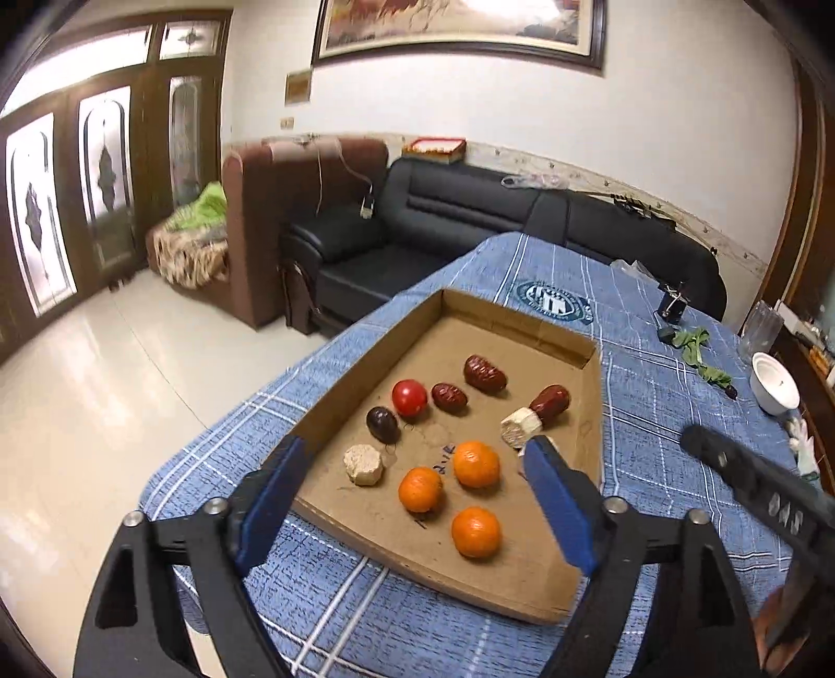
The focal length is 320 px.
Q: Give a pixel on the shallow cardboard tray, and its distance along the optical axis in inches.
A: (366, 365), 10.7 inches
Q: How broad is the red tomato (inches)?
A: The red tomato is approximately 1.2 inches in width.
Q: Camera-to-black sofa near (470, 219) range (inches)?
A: Seen from the camera, the black sofa near (470, 219) lies at a depth of 55.4 inches.
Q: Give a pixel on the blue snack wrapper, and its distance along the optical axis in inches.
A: This photo doesn't show any blue snack wrapper.
